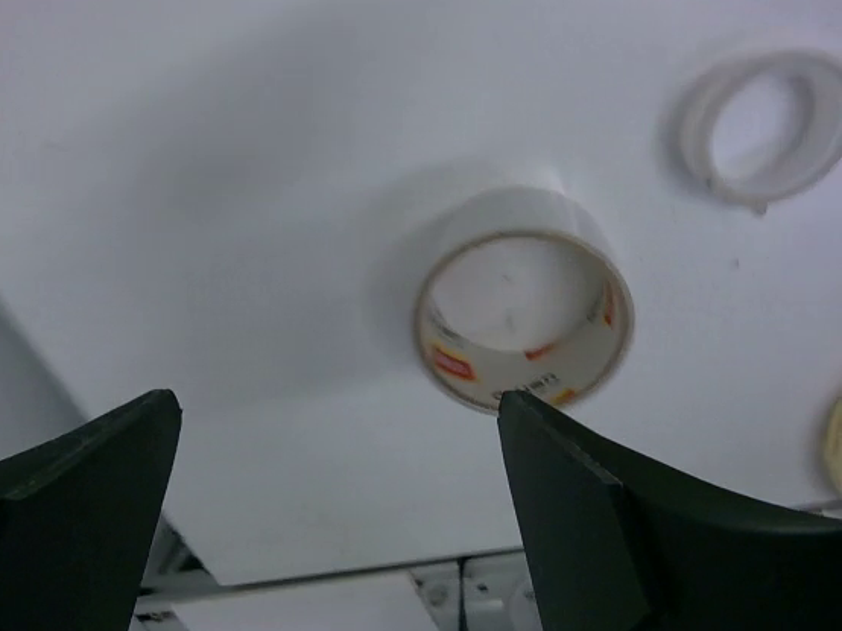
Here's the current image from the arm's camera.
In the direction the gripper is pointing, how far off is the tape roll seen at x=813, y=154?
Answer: Approximately 0.108 m.
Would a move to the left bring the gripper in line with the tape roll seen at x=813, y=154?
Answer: No
